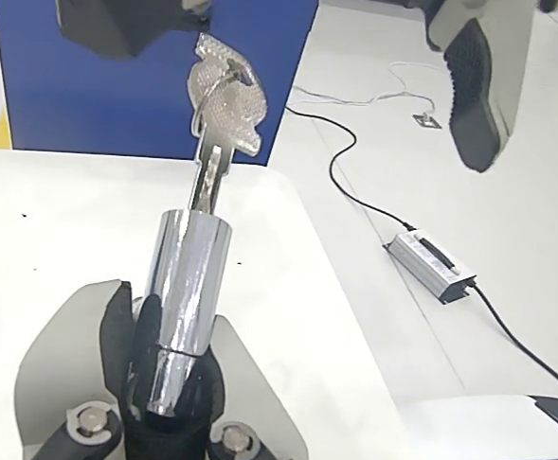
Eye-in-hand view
**Question:** How far into the scene is the shiny lock seen at (184,309), counting from the camera? [cm] Leave out the unit.
**Answer:** 10

**Question:** Using depth, how far is the shiny lock seen at (184,309) from the key seen at (229,111)? [cm] Leave out the unit.
**Answer:** 6

**Question:** Is the key seen at (229,111) more remote from the camera than the spot at pixel (351,254)?
**Answer:** nope

**Question:** how far away is the spot at pixel (448,20) from the camera in this shot
[cm] Leave out the unit.
**Answer:** 16

